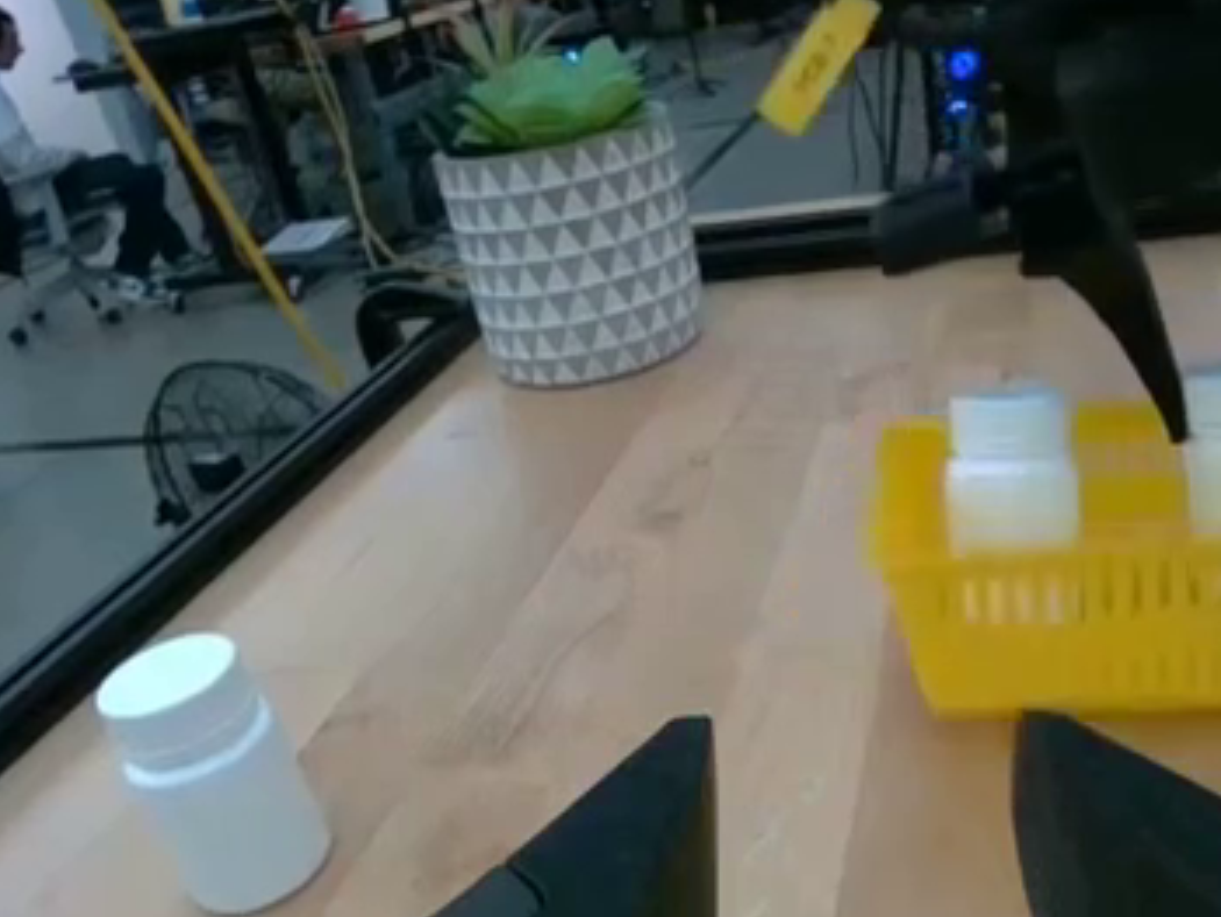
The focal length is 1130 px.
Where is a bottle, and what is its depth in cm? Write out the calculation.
Pixel: (211, 768)
Edges: (150, 650), (282, 897)
Span in the image = √((282 − 150)² + (897 − 650)²) = 280 px
Real span ≈ 7.7 cm
Depth = focal length × real span ÷ span in the image = 1130 × 7.7 ÷ 280 = 31.1 cm
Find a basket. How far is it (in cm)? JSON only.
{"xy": [1156, 615], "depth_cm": 28.8}
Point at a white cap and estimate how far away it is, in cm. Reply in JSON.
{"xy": [179, 695], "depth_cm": 28.5}
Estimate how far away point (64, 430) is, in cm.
326.5
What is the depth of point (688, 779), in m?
0.090
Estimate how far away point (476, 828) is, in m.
0.327
